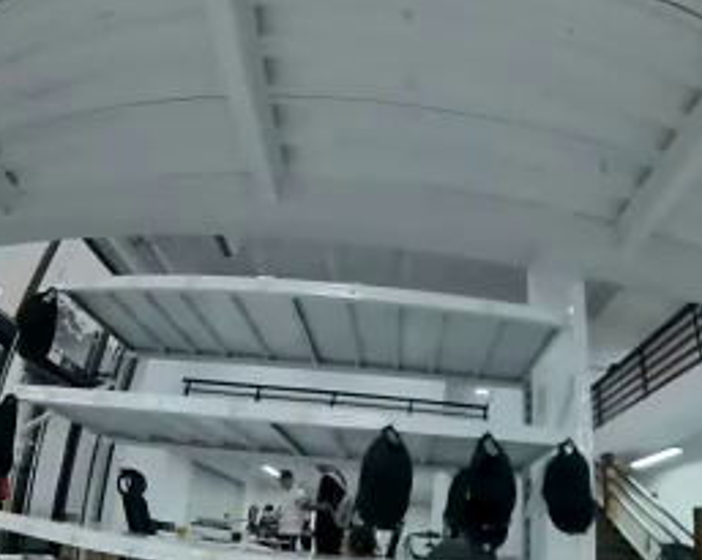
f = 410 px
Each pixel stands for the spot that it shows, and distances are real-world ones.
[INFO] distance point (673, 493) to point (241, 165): 20 feet
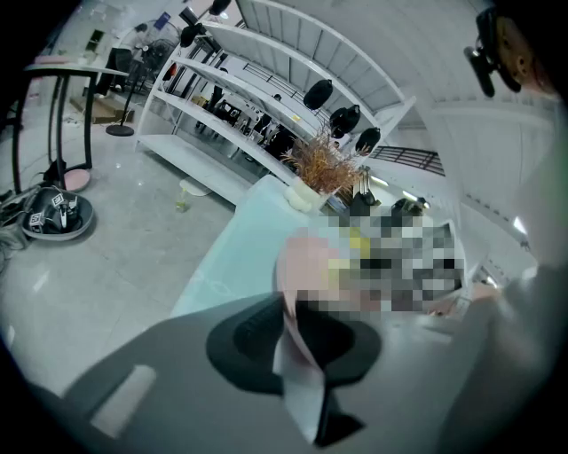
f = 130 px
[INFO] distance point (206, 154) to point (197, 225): 3 feet
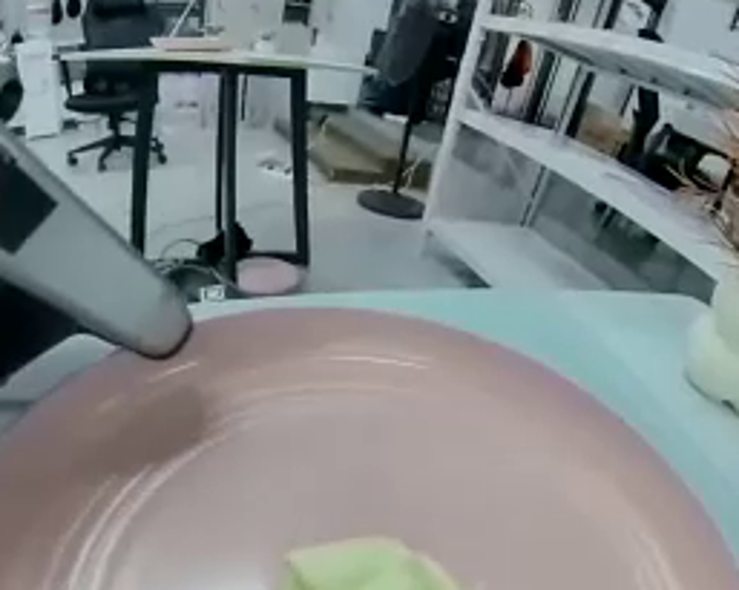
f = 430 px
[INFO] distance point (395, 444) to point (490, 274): 5 feet
